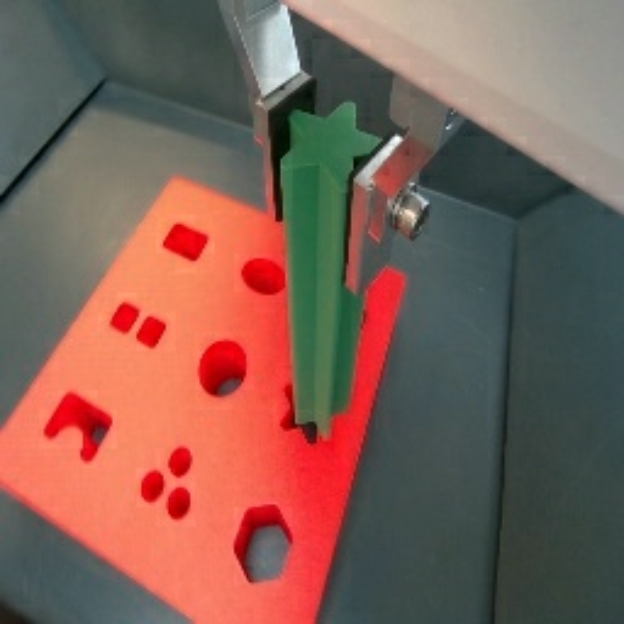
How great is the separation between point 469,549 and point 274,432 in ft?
0.512

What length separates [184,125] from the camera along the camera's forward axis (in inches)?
18.34

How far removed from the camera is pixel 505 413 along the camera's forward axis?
12.51 inches

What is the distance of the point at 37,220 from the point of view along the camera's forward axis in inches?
15.62

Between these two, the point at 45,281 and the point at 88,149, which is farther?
the point at 88,149

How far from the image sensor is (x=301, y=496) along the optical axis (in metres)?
0.239

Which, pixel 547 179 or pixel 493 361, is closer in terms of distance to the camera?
pixel 493 361

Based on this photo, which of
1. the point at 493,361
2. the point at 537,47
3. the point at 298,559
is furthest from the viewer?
the point at 493,361

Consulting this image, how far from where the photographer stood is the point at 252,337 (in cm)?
28.6

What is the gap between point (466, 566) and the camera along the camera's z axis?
0.880 ft

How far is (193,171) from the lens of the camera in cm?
43.2

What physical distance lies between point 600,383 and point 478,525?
0.114m

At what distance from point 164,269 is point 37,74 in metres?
0.301

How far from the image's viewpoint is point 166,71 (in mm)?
458

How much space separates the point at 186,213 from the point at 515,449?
307 millimetres

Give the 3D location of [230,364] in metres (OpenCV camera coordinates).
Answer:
(-0.060, 0.032, 0.306)

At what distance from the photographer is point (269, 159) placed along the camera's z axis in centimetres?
13.1

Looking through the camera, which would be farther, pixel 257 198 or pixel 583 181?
pixel 257 198

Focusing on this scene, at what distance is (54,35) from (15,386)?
33.7 cm

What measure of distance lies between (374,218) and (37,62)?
514 mm

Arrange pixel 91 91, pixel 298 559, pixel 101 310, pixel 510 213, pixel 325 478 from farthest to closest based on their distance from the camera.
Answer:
pixel 91 91
pixel 510 213
pixel 101 310
pixel 325 478
pixel 298 559

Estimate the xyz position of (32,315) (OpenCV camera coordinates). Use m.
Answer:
(-0.252, 0.003, 0.348)

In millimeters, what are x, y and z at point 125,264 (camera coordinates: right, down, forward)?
(-148, -29, 313)
